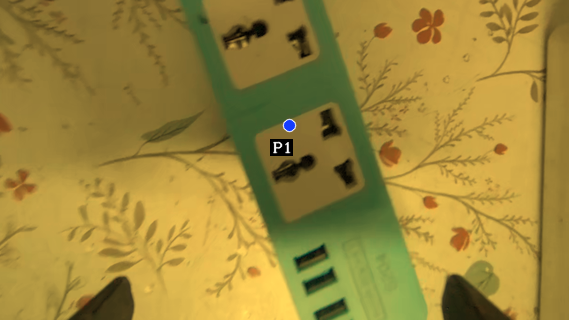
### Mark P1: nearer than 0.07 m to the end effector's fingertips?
yes

